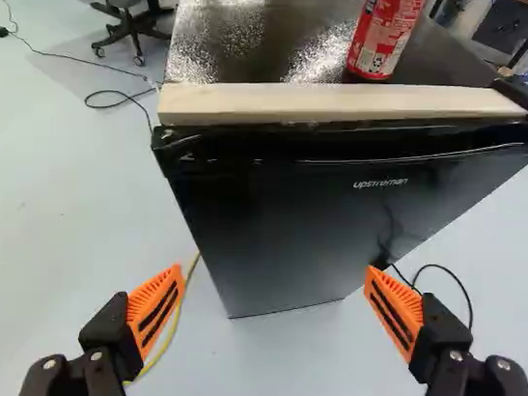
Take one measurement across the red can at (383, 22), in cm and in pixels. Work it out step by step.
Physical size ≈ 5.5 cm
Edges: (362, 13), (411, 35)
Apparent size = √((411 − 362)² + (35 − 13)²) = 54 px
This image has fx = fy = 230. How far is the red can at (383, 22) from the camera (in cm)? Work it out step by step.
Distance = focal length × physical size / apparent size = 230 × 5.5 / 54 = 23.4 cm
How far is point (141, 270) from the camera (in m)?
0.894
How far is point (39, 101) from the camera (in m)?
1.375
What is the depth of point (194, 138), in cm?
22.2
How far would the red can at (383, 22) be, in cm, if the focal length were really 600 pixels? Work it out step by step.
Distance = focal length × physical size / apparent size = 600 × 5.5 / 54 = 61.1 cm
